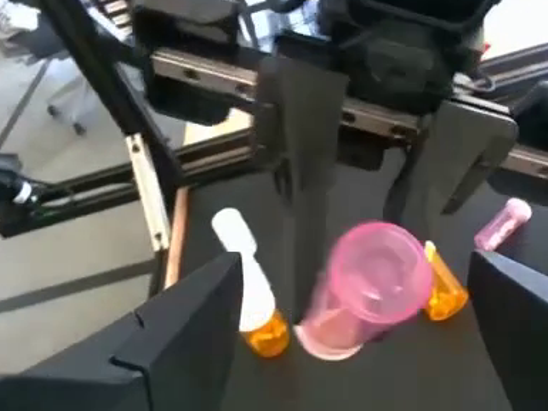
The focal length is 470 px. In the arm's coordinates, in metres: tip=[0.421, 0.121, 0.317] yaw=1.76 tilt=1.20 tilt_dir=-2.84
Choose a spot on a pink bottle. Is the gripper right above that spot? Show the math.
Pink bottle: pixel (372, 292)
Spot straight below the gripper: (367, 278)
Error right in the picture ≈ 0.002 m
Error up in the picture ≈ -0.010 m
Picture right, in the arm's axes = (cos(yaw), sin(yaw)) = (cos(1.76), sin(1.76)) = (-0.188, 0.982)
Picture up, in the arm's axes = (-sin(yaw), cos(yaw)) = (-0.982, -0.188)
Move = error right × picture right + error up × picture up = 0.002 × (-0.188, 0.982) + (-0.010) × (-0.982, -0.188) = (0.009, 0.004) m
New position = tip + move = (0.421, 0.121) + (0.009, 0.004) = (0.430, 0.125) m
Length of the move = √(0.009² + 0.004²) = 0.010 m
Lined up (within 0.02 m)? 0.010 < 0.02, so yes
